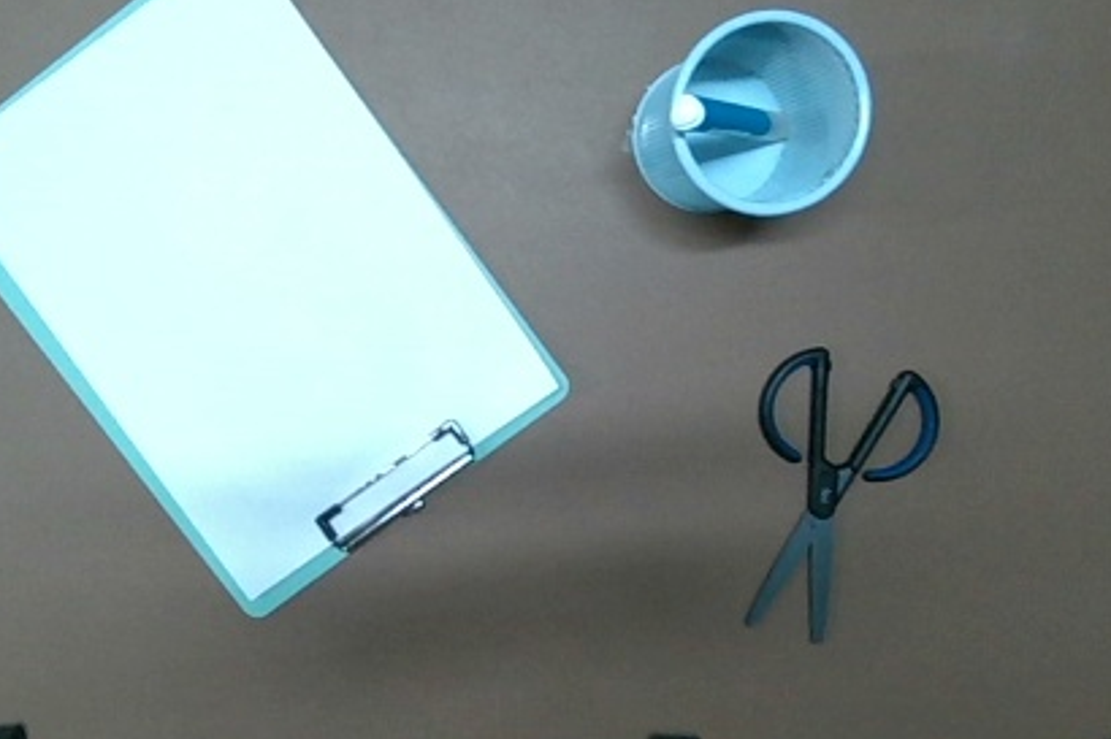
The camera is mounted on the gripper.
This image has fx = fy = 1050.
Assuming x increases rightward, does the clipboard near [188, 204] have a smaller x-coordinate than the image's centre pixel?
=> yes
If an object at the centre and the clipboard near [188, 204] were listed from left to right, would the clipboard near [188, 204] be listed before or after the centre object?
=> before
